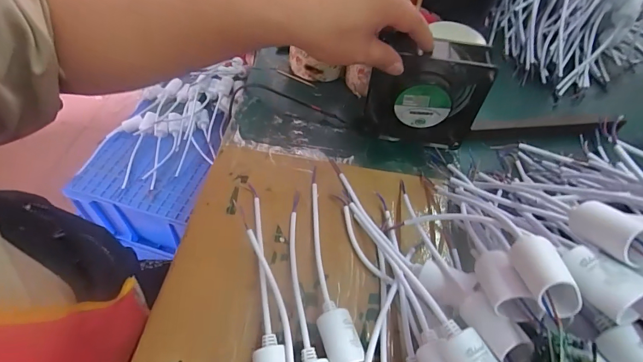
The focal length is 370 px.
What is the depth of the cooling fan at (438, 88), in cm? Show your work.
Edges: (370, 78), (487, 96)
Actual span ~ 13.2 cm
Span in the image = sqrt((487 - 370)**2 + (96 - 78)**2) = 118 px
Depth = focal length * actual span / span in the image = 370 * 13.2 / 118 = 41.4 cm
